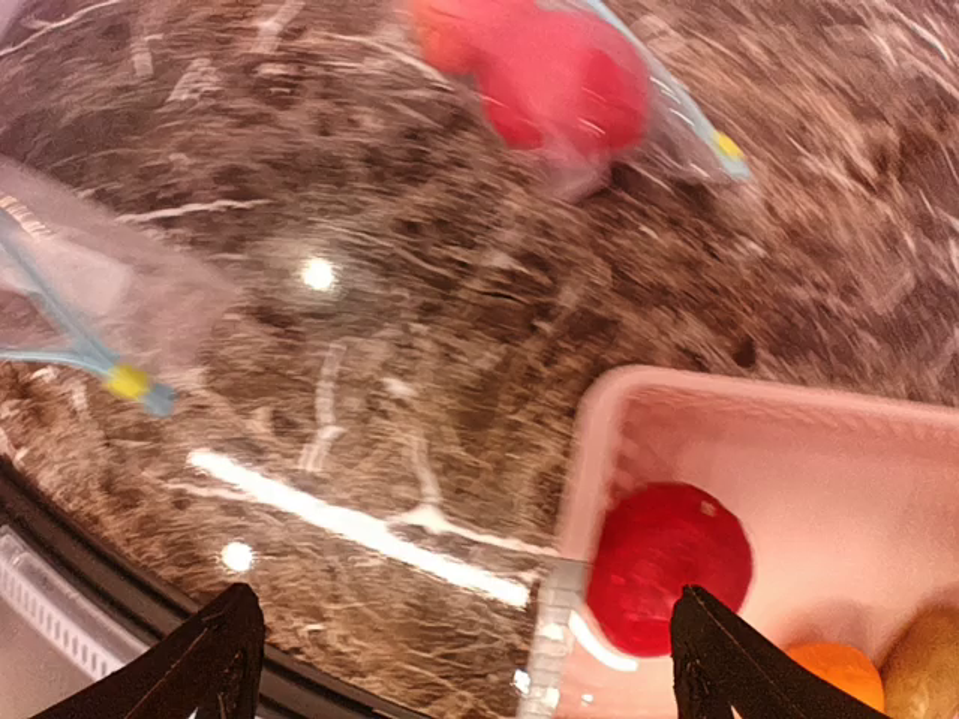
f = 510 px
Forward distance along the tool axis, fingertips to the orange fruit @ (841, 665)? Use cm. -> 2.8cm
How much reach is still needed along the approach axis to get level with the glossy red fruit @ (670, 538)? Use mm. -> 60mm
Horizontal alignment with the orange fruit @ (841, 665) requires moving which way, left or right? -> right
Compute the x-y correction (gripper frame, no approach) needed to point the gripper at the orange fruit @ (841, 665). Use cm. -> 17.7cm to the right, 11.5cm down
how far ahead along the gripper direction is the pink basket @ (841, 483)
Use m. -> 0.105m
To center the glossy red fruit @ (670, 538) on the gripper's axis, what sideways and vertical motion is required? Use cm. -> 7.2cm to the right, 4.1cm down
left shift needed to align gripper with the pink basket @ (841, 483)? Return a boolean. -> false
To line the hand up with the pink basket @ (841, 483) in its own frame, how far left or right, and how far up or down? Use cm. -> 19.6cm to the right, 6.3cm down
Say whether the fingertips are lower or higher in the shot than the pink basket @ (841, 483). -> lower
